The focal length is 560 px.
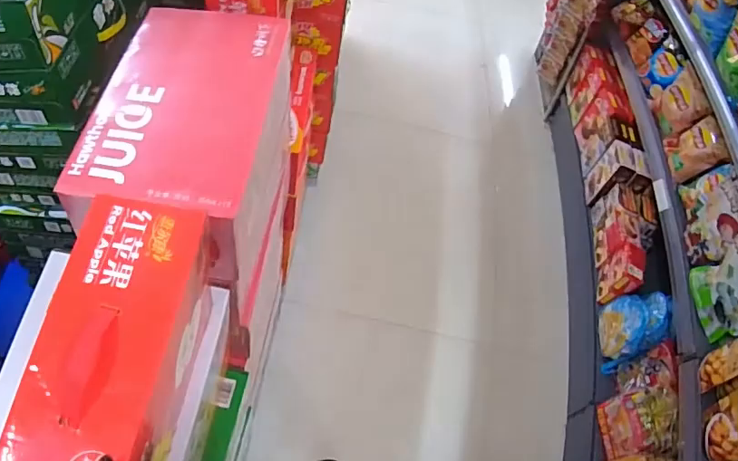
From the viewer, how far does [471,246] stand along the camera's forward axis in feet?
6.176

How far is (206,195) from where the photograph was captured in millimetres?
583

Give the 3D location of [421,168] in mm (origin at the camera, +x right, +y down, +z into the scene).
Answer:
(210, -237, 2153)

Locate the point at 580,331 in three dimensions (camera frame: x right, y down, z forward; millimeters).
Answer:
(687, 285, 1665)

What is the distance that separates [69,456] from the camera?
1.205 ft

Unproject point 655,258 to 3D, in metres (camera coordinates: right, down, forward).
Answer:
(1.056, 0.061, 1.828)

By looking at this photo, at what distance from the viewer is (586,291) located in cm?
168.6

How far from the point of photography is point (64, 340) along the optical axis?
419 millimetres

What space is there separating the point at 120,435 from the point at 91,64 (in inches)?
25.08

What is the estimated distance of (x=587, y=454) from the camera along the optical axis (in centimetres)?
137.9

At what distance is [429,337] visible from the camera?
166.6 cm

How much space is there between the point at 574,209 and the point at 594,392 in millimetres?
662

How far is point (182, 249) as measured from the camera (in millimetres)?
490

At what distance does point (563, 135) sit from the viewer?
208.0 cm
